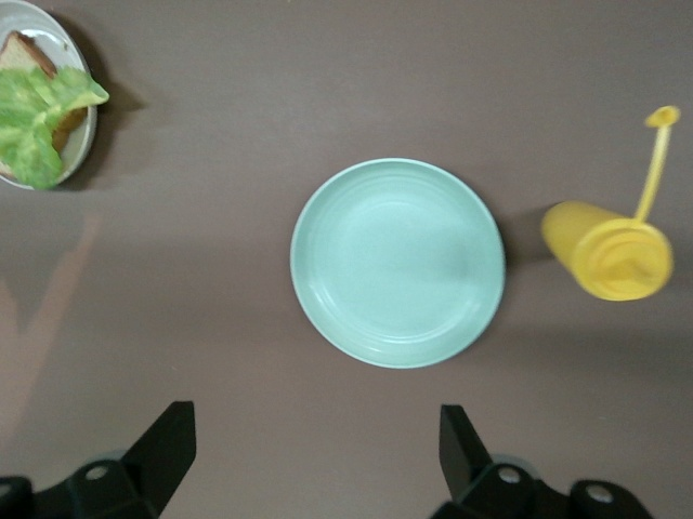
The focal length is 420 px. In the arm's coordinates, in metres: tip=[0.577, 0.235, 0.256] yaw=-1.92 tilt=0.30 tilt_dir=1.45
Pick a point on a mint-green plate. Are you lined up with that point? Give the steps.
Mint-green plate: pixel (397, 264)
Going straight down, the gripper lands at: (411, 276)
Offset right in the image ≈ -0.014 m
Offset up in the image ≈ 0.011 m
Image right, in the arm's axes = (cos(yaw), sin(yaw)) = (cos(-1.92), sin(-1.92)) = (-0.342, -0.940)
Image up, in the arm's axes = (-sin(yaw), cos(yaw)) = (0.940, -0.342)
Move = offset right × image right + offset up × image up = -0.014 × (-0.342, -0.940) + 0.011 × (0.940, -0.342) = (0.015, 0.009) m
New position = tip + move = (0.577, 0.235) + (0.015, 0.009) = (0.592, 0.244) m
Length of the move = √(0.015² + 0.009²) = 0.017 m
Lined up (within 0.02 m)? 0.017 < 0.02, so yes
